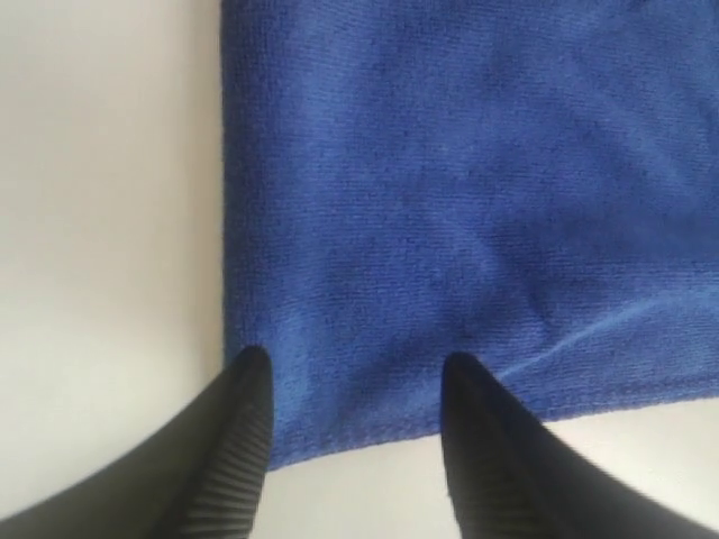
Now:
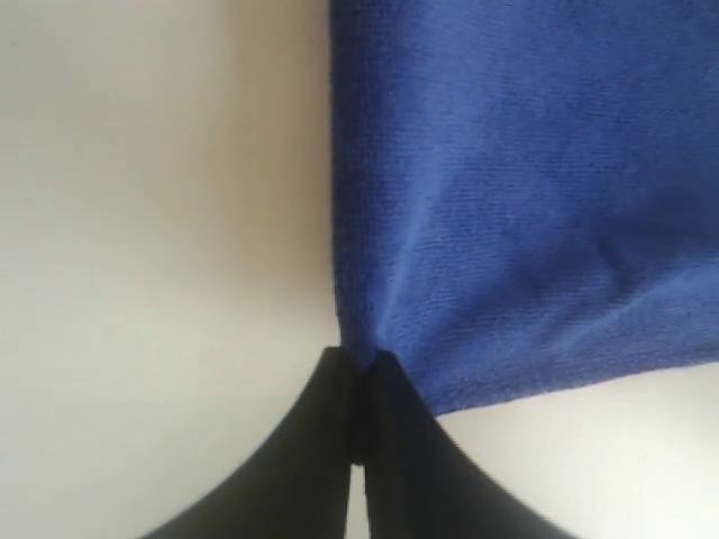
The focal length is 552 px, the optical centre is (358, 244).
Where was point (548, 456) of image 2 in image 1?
out of view
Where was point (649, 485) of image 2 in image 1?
out of view
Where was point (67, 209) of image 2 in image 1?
out of view
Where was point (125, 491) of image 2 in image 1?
out of view
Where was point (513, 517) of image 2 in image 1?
on the gripper
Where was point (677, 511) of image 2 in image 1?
out of view
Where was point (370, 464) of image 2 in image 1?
on the gripper
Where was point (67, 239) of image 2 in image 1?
out of view
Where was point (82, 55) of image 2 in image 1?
out of view
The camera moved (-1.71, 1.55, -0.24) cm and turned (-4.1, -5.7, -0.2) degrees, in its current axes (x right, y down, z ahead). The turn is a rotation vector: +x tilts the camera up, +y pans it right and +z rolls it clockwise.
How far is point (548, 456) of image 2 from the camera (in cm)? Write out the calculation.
Same point in image 1: out of view, so can't triangulate
Depth by eye ≈ 16.6 cm
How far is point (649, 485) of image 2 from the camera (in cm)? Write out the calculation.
Same point in image 1: out of view, so can't triangulate
Depth by eye ≈ 17.3 cm
